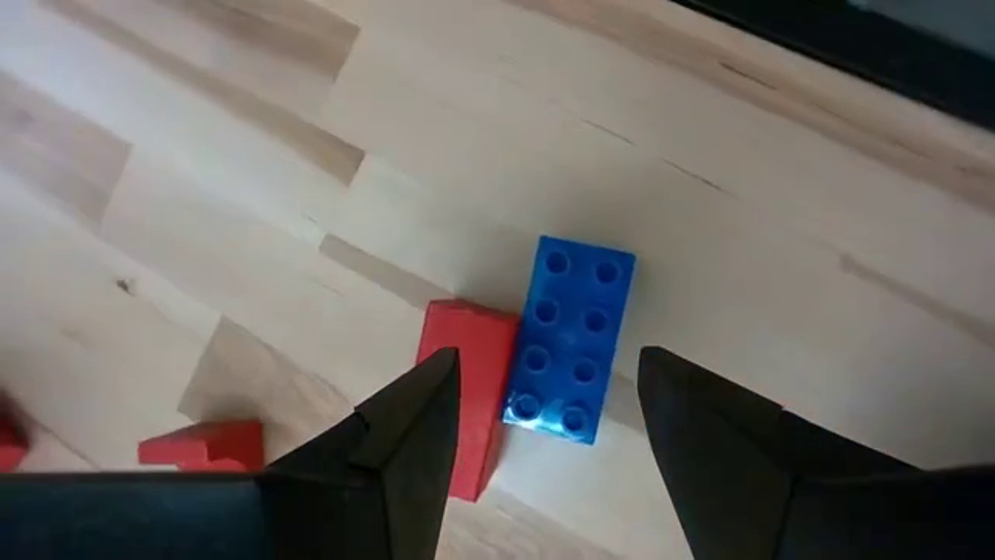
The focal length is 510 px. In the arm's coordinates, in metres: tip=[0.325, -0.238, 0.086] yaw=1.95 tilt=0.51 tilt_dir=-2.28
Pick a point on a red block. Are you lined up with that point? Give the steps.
Red block: at (215, 445)
Spot straight below the gripper: (577, 359)
Offset right in the picture: about -0.131 m
Offset up in the picture: about -0.033 m
Picture right, in the arm's axes = (cos(yaw), sin(yaw)) = (cos(1.95), sin(1.95)) = (-0.370, 0.929)
Picture up, in the arm's axes = (-sin(yaw), cos(yaw)) = (-0.929, -0.370)
Move = offset right * picture right + offset up * picture up = -0.131 * (-0.370, 0.929) + (-0.033) * (-0.929, -0.370) = (0.079, -0.109) m
Target = tip + move = (0.325, -0.238) + (0.079, -0.109) = (0.404, -0.347) m
Distance to move = sqrt(0.079^2 + (-0.109)^2) = 0.135 m
Lined up (within 0.02 m)? 0.135 >= 0.02, so no
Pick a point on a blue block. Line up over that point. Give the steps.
Blue block: at (582, 273)
Spot straight below the gripper: (577, 359)
Offset right in the picture: about 0.003 m
Offset up in the picture: about 0.028 m
Picture right, in the arm's axes = (cos(yaw), sin(yaw)) = (cos(1.95), sin(1.95)) = (-0.370, 0.929)
Picture up, in the arm's axes = (-sin(yaw), cos(yaw)) = (-0.929, -0.370)
Move = offset right * picture right + offset up * picture up = 0.003 * (-0.370, 0.929) + 0.028 * (-0.929, -0.370) = (-0.027, -0.008) m
Target = tip + move = (0.325, -0.238) + (-0.027, -0.008) = (0.298, -0.246) m
Distance to move = sqrt((-0.027)^2 + (-0.008)^2) = 0.028 m
Lined up before moving (within 0.02 m)? 0.028 >= 0.02, so no
